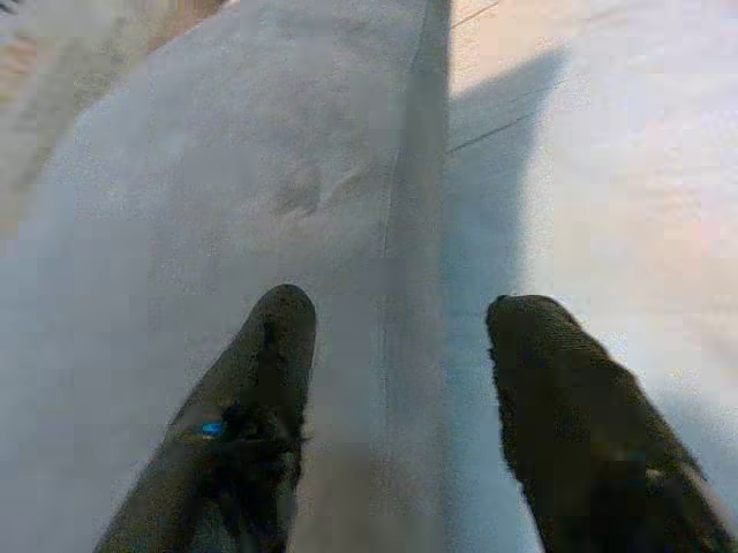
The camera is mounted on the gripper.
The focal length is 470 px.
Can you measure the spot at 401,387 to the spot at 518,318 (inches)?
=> 2.8 inches
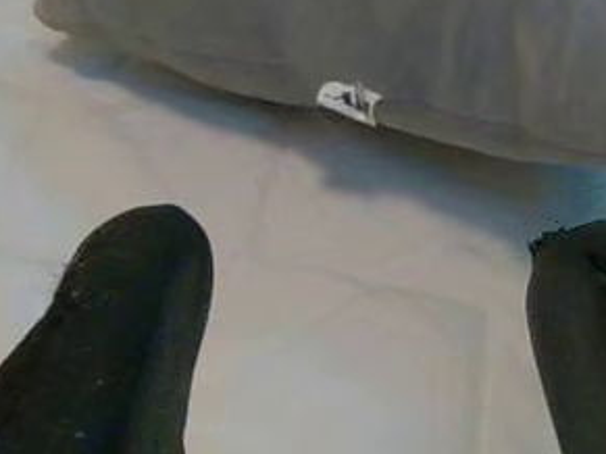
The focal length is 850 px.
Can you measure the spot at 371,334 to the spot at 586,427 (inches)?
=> 8.8 inches
